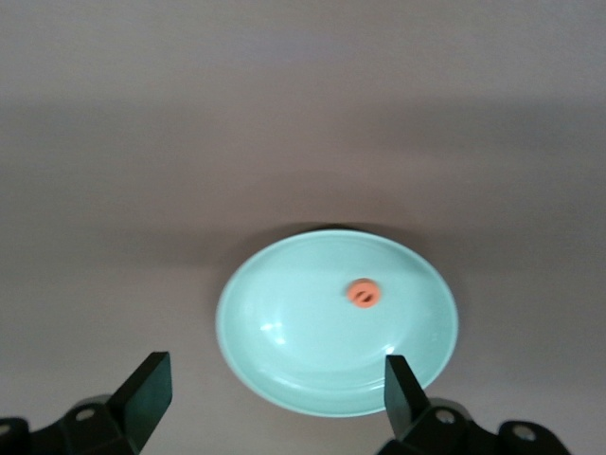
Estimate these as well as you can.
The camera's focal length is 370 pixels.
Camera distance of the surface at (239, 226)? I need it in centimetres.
Its depth is about 29.7 cm.
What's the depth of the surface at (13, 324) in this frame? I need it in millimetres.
It's 356 mm away.
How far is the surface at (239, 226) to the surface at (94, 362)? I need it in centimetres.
approx 22.8 cm
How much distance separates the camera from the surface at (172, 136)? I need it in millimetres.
Its depth is about 268 mm.
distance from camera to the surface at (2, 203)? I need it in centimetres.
29.9 cm.
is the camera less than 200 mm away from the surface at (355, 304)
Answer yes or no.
No
